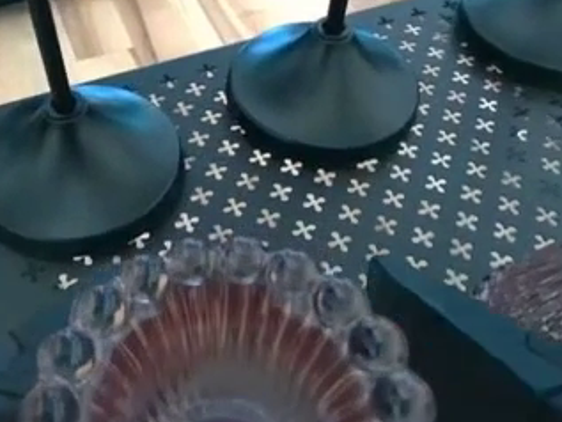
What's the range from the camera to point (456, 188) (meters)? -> 0.191 m or so.
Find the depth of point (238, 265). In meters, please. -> 0.079 m from the camera.
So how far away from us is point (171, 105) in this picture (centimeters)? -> Its depth is about 20.3 cm.
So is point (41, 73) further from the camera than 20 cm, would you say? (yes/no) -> yes
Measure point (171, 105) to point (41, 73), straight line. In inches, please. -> ~10.2 in
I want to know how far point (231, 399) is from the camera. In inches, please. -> It's roughly 3.1 in from the lens.
